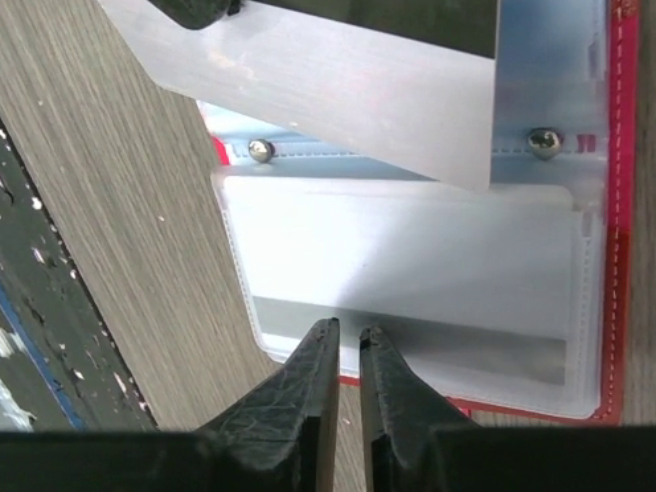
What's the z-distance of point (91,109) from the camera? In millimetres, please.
180 millimetres
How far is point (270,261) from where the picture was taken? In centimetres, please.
15.1 centimetres
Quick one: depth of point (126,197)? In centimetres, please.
19.4 centimetres
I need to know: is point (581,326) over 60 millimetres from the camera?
yep
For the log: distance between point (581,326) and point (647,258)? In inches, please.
0.8 inches
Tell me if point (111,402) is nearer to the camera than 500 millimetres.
yep
